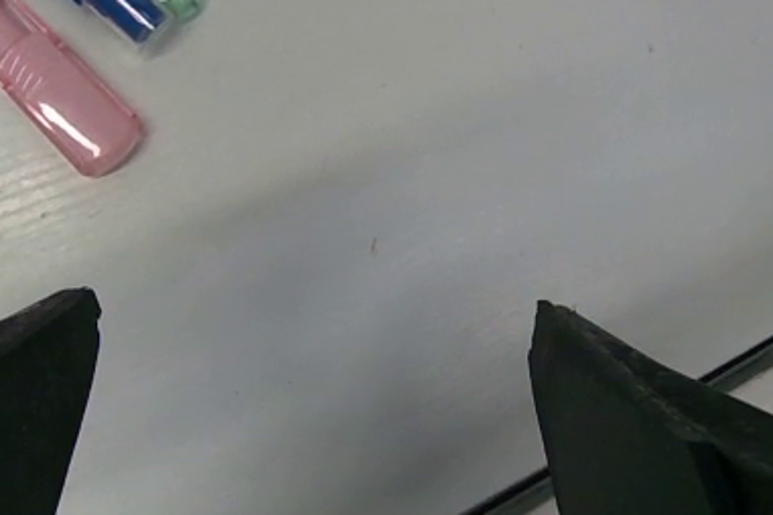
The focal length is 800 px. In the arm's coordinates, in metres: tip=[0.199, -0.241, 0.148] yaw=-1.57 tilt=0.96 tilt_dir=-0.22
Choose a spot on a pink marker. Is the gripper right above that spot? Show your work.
Pink marker: pixel (94, 128)
Going straight down, the gripper lands at: (210, 290)
Error right in the picture ≈ -0.040 m
Error up in the picture ≈ 0.053 m
Picture right, in the arm's axes = (cos(yaw), sin(yaw)) = (cos(-1.57), sin(-1.57)) = (0.001, -1.000)
Picture up, in the arm's axes = (-sin(yaw), cos(yaw)) = (1.000, 0.001)
Move = error right × picture right + error up × picture up = -0.040 × (0.001, -1.000) + 0.053 × (1.000, 0.001) = (0.053, 0.040) m
Goal = tip + move = (0.199, -0.241) + (0.053, 0.040) = (0.252, -0.201) m
Length of the move = √(0.053² + 0.040²) = 0.066 m
Lined up (within 0.02 m)? 0.066 ≥ 0.02, so no
